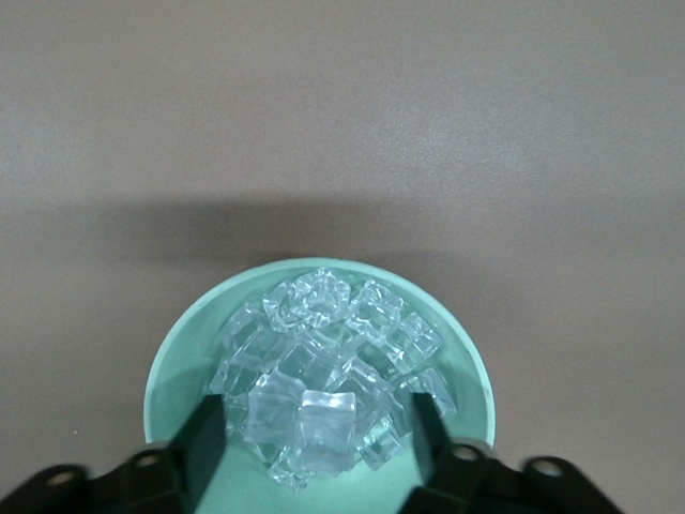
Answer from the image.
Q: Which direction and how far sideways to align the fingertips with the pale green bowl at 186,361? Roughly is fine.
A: left by 5 centimeters
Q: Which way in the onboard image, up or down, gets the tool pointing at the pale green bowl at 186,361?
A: up
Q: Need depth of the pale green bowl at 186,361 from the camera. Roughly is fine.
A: 17 centimeters
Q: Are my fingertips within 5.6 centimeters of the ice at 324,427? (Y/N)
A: Y
